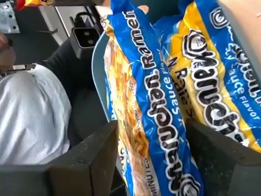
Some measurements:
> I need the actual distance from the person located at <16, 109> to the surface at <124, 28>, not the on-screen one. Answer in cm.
around 65.2 cm
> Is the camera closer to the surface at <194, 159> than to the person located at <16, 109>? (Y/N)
Y
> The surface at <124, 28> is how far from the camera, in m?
around 0.108 m
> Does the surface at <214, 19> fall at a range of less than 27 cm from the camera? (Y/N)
Y
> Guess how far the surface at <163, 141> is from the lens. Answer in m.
around 0.089 m
